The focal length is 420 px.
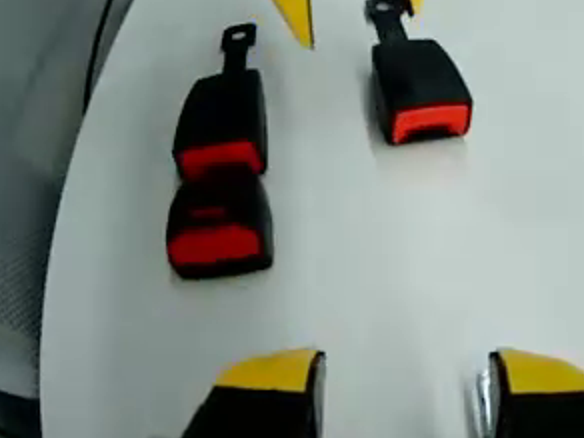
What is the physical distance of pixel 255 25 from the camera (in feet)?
1.003

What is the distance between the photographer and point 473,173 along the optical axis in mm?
214

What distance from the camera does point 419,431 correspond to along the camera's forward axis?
0.158 metres

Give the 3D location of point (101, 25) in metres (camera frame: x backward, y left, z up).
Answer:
(-0.346, 0.191, 0.173)

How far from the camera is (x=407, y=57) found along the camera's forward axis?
9.16 inches

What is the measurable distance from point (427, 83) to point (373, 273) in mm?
107

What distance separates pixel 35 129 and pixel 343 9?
0.262 metres

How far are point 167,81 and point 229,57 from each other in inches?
1.98

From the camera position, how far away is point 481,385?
162 mm

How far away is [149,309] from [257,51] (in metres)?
0.194

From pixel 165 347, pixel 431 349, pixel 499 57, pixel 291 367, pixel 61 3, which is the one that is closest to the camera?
pixel 291 367

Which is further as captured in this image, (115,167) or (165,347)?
(115,167)

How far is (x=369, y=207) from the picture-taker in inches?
8.47

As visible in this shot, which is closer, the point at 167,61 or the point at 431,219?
the point at 431,219

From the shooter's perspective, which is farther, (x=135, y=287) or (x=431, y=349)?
(x=135, y=287)

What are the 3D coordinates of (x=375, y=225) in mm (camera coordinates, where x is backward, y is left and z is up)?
(-209, -41, -3)

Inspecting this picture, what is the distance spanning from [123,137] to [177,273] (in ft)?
0.395

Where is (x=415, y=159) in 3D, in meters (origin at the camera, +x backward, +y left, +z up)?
(-0.225, -0.067, 0.033)

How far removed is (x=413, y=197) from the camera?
0.701 feet

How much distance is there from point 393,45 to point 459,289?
6.09 inches

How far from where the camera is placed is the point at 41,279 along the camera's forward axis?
25.4 cm

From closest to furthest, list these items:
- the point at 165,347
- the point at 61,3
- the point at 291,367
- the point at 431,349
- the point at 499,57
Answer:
the point at 291,367
the point at 431,349
the point at 165,347
the point at 499,57
the point at 61,3

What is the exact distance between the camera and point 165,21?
13.38 inches
